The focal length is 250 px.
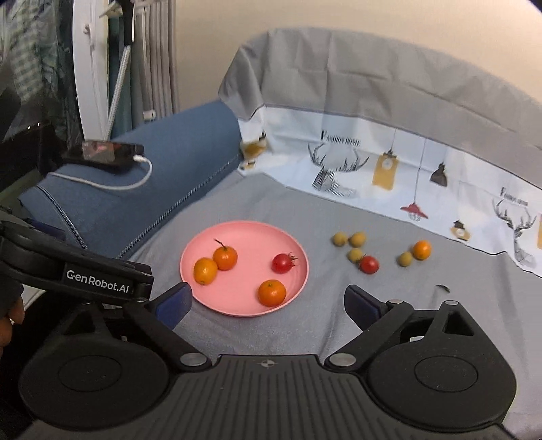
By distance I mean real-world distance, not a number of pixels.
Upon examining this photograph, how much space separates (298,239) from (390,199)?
0.301m

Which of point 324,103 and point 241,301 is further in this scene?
point 324,103

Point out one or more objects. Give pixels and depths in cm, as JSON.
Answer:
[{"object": "phone", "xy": [105, 152], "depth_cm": 34.9}, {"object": "pink plate", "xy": [251, 234], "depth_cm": 45.8}, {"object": "red tomato", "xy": [368, 265], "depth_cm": 40.6}, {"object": "patterned sheet", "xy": [390, 162], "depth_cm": 63.8}, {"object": "orange", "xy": [421, 249], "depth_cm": 42.9}]

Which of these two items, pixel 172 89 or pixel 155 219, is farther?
pixel 172 89

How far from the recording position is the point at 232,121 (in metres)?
0.640

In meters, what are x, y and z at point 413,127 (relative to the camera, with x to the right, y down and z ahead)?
(0.397, -0.272, 0.577)

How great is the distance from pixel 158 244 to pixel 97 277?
315mm

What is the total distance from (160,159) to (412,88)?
652mm

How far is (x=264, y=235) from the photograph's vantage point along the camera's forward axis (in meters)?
0.456

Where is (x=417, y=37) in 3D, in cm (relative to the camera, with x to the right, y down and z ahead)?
(45.8, -58.6, 51.5)

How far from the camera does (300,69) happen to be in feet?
2.043

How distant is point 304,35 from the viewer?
1.910 feet

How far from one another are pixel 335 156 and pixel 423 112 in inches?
11.55

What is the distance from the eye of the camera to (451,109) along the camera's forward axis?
52.0cm

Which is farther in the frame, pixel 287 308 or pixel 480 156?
pixel 480 156

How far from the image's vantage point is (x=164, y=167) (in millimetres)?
425

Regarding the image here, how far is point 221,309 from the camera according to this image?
32.3cm

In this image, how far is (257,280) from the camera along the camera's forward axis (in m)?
0.384
